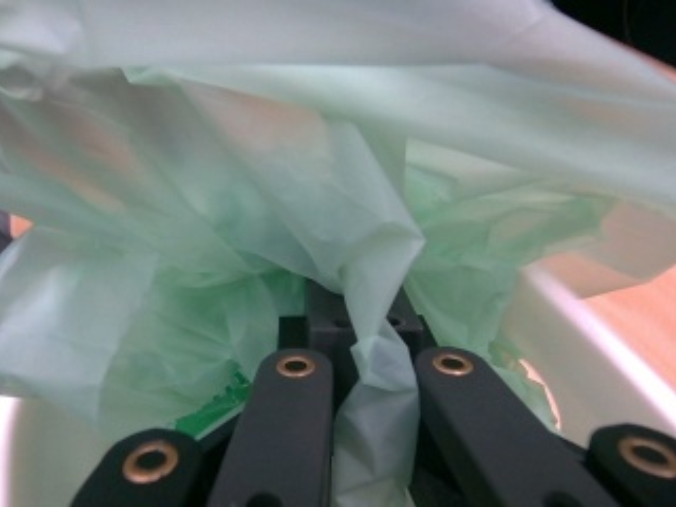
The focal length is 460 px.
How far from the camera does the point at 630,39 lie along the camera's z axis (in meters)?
1.298

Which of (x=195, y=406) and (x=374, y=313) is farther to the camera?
(x=195, y=406)

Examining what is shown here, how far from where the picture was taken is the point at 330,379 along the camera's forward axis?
2.69 inches

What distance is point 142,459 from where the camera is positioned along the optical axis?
0.055 m

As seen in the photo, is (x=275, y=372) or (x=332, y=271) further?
(x=332, y=271)

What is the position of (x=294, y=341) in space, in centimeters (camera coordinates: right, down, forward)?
(-0.8, 1.7, 8.7)

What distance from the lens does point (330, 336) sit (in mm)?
82

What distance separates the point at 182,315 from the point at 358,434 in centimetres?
7.4

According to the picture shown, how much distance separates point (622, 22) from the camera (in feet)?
4.199

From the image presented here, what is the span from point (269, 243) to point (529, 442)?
6.6cm

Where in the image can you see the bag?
(279, 159)

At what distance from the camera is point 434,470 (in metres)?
0.071

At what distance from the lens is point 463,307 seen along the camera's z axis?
0.483 feet

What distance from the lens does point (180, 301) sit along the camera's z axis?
4.99 inches

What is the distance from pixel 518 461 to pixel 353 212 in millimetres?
52

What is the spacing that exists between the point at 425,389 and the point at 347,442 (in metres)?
0.016

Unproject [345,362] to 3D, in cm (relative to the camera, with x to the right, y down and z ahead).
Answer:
(0.1, 1.9, 8.2)

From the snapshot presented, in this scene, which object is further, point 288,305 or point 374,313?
point 288,305
